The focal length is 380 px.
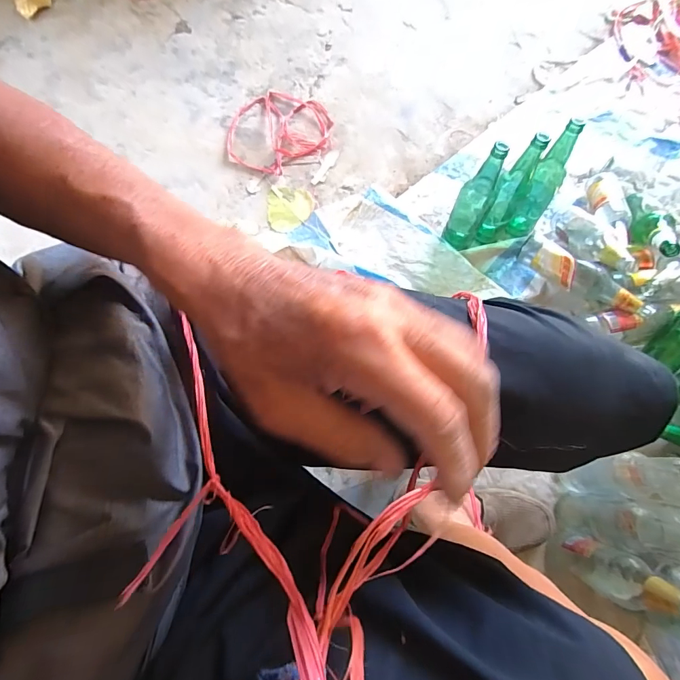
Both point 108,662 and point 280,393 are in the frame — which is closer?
point 280,393

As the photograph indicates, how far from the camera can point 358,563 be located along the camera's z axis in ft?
0.641

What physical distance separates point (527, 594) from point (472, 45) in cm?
134.8

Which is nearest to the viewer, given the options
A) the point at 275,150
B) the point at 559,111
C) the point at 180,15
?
the point at 275,150

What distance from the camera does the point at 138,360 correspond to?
267 mm

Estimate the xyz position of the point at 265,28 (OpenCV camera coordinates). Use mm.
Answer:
(-227, -952, 1171)

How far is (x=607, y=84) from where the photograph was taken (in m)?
1.070

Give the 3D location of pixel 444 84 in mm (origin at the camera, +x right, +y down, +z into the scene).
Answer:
(277, -680, 1020)

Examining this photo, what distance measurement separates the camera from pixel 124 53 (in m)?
1.140

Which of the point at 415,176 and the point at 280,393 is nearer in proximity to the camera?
the point at 280,393

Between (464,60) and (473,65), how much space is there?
0.115ft

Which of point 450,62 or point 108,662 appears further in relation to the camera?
point 450,62

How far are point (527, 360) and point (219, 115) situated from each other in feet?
3.565

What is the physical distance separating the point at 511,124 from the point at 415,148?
0.271 meters

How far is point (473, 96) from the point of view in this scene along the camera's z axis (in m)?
1.021

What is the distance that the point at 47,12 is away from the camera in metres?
1.225

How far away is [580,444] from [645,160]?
1.134 meters

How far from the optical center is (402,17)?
3.765ft

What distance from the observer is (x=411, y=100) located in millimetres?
1034

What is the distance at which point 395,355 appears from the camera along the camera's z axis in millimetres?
146

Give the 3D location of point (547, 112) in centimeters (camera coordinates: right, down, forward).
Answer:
(55.9, -61.4, 103.5)

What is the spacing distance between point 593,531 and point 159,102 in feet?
4.619

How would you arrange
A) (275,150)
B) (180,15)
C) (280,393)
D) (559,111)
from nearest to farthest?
1. (280,393)
2. (275,150)
3. (559,111)
4. (180,15)
